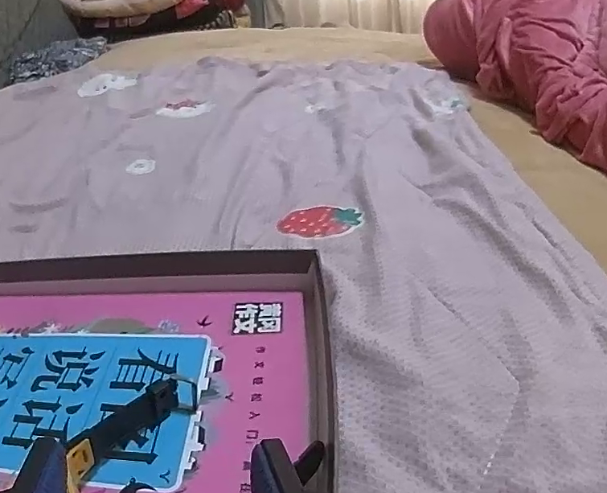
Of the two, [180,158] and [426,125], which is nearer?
[180,158]

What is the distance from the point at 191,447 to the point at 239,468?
0.090 ft

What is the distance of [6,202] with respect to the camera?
0.490m

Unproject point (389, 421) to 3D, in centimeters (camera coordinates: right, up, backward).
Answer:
(4.9, -8.8, -24.8)

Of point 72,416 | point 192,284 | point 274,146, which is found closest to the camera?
point 72,416

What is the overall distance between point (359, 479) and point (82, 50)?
1.560 m

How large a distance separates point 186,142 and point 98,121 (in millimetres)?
199

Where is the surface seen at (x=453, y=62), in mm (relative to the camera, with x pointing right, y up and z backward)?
(339, 392, -981)

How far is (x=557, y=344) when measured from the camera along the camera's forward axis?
11.79 inches

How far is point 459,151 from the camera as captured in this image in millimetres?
549

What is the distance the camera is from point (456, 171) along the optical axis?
0.508 meters

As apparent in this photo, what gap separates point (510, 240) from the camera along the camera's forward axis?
1.319 ft

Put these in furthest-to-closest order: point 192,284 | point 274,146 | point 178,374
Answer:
point 274,146 → point 192,284 → point 178,374

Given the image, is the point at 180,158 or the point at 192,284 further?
the point at 180,158

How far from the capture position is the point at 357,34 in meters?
1.477

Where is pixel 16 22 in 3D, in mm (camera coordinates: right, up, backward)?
(-847, 766, -1286)

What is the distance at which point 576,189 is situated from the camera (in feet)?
1.818

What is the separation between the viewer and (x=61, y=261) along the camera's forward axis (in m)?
0.331

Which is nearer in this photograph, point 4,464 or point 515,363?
point 4,464

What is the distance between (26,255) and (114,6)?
1630mm

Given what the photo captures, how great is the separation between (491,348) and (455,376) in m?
0.041

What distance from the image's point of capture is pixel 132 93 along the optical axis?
81.2 centimetres

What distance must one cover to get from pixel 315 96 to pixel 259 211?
378 mm
